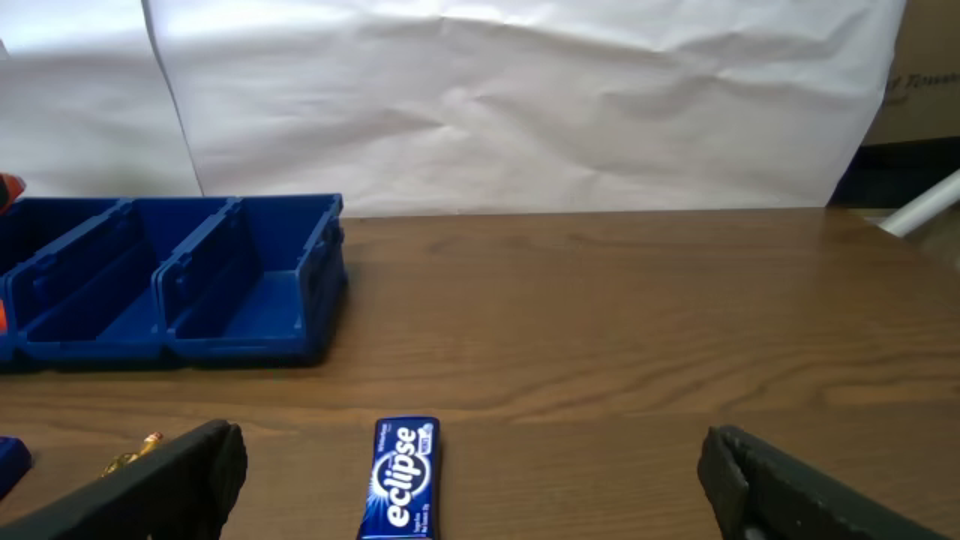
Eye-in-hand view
> Distance from the jaw tips to the blue mint box seen at <405, 473> along the approach axis (millimetres)?
107
> Where do I need to move, side to side and up and down, to be pointing at the blue mint box seen at <405, 473> (millimetres)? Count left and up as positive.
[+41, -145]
